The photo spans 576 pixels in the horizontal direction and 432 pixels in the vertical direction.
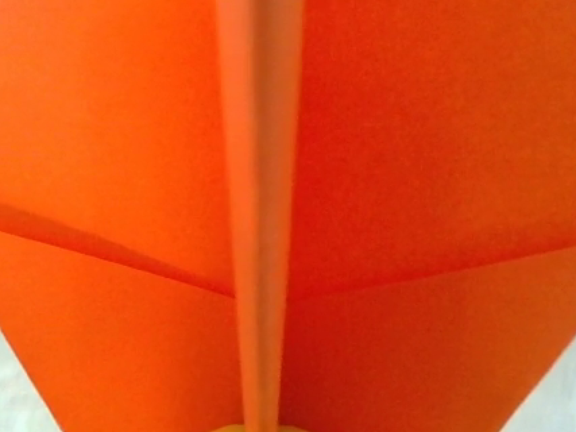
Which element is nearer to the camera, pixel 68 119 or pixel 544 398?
pixel 68 119

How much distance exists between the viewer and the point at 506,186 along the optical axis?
9.7 cm

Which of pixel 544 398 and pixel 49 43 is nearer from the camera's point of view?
pixel 49 43

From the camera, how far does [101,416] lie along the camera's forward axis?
0.094 metres

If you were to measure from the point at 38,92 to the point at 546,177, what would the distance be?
0.301 ft

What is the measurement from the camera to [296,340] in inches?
3.66

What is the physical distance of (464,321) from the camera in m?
0.096

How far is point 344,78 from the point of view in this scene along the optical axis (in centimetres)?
9.2

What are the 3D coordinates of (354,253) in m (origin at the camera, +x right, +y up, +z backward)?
(0.012, -0.007, -0.095)

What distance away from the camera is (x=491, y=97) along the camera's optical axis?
0.096 metres

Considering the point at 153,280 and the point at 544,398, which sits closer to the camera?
the point at 153,280

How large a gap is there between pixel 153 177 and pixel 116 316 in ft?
0.084

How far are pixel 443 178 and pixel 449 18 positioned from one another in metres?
0.027

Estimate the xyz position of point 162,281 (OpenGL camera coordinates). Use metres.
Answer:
(-0.022, -0.012, -0.092)

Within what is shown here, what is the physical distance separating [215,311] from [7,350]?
5.9cm

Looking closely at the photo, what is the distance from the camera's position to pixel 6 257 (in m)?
0.092

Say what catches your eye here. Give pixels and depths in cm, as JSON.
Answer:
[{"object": "slim orange paper plane", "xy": [421, 196], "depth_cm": 9.5}]

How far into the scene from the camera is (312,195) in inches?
3.69
